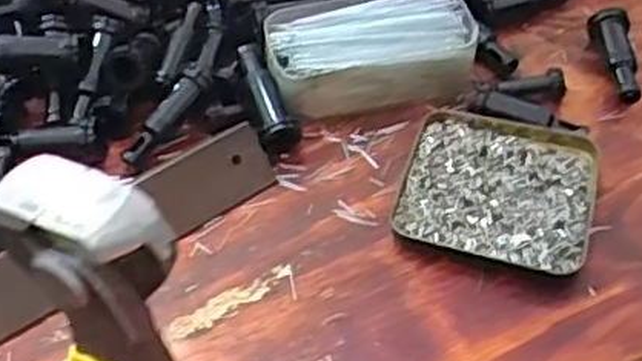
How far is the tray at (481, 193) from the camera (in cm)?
44.0
